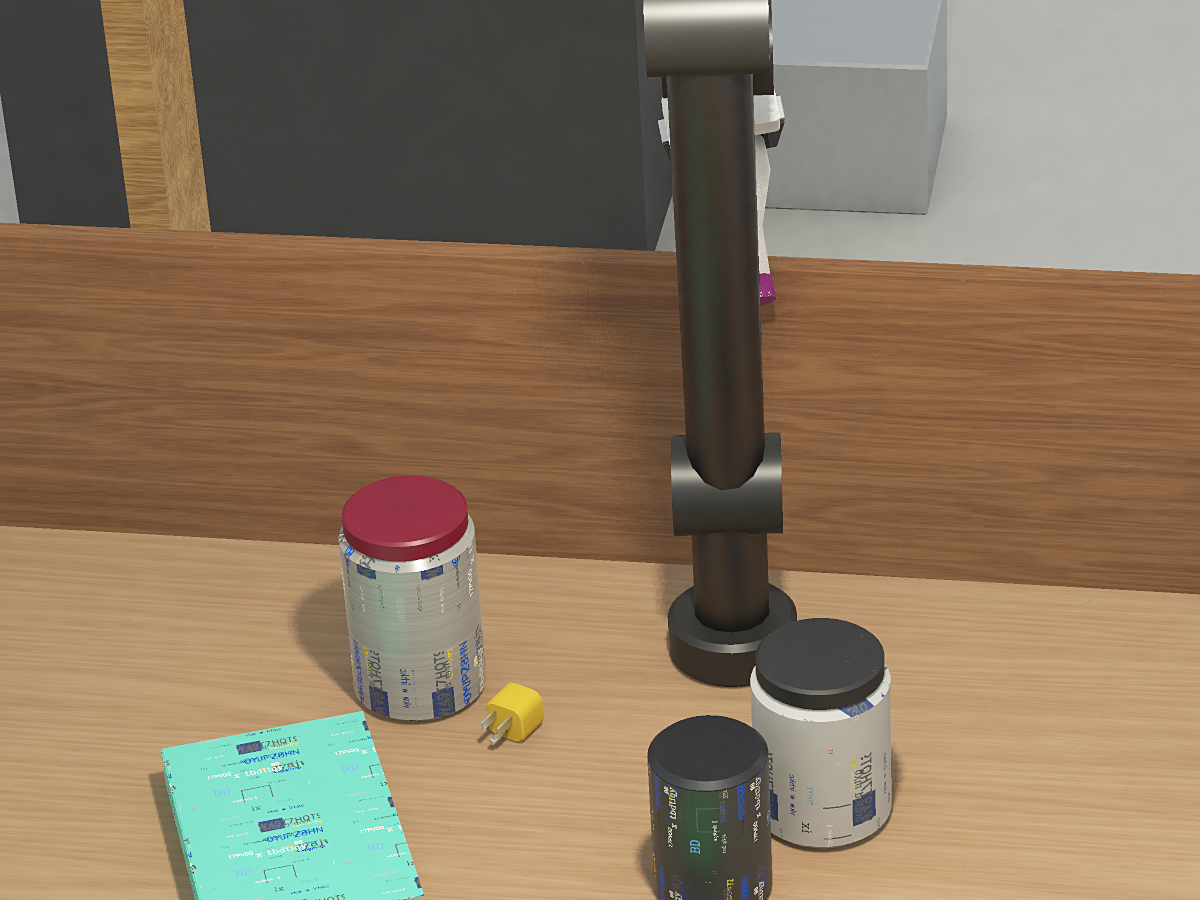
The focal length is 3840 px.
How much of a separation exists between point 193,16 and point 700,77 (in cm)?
242.5

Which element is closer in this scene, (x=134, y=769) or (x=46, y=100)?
(x=134, y=769)

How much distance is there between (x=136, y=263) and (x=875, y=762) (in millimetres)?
754

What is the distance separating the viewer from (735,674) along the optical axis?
2566 mm

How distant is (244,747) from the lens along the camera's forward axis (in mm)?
2498

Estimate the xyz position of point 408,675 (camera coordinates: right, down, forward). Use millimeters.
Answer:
(-126, 149, 2532)

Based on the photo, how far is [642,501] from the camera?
288.1 cm

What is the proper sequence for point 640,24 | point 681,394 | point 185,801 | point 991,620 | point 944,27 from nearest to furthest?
point 185,801
point 991,620
point 681,394
point 640,24
point 944,27

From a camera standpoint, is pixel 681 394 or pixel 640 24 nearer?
pixel 681 394

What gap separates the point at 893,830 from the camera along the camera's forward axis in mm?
2441

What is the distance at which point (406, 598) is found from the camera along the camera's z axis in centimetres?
249.8

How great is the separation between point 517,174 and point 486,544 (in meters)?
1.755

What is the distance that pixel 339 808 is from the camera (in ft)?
8.005

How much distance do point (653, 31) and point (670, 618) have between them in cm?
51.6

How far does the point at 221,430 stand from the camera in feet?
9.549

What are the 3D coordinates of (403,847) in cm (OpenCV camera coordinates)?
(-12.3, 24.9, 240.4)

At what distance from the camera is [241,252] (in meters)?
2.819
